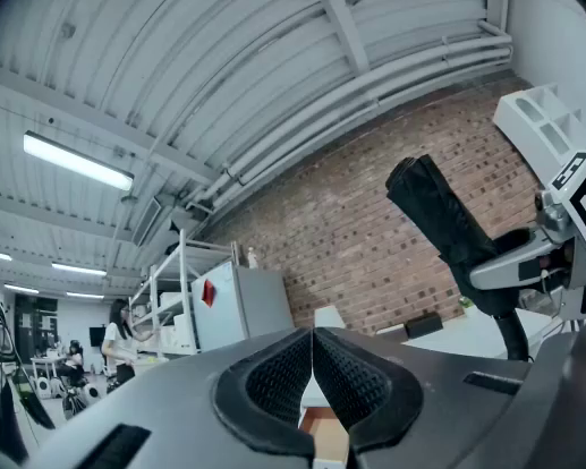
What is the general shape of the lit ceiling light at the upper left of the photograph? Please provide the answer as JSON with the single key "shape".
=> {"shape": "long rectangle"}
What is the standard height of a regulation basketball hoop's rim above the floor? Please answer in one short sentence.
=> The rim of a regulation basketball hoop stands 10 feet, or about 3.05 metres, above the floor.
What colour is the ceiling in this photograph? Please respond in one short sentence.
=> The ceiling is white or pale grey.
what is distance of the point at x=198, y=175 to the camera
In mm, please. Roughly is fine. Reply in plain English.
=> The depth of the point at x=198, y=175 is 1688 millimetres.
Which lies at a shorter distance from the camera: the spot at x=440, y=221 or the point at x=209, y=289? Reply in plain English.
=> Of the point at x=209, y=289 and the spot at x=440, y=221, the one nearer the lens is the spot at x=440, y=221.
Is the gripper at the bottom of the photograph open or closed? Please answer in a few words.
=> Closed, or very nearly so.
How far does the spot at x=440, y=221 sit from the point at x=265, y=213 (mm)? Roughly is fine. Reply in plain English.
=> The distance separating the point at x=265, y=213 and the spot at x=440, y=221 is roughly 1706 millimetres.
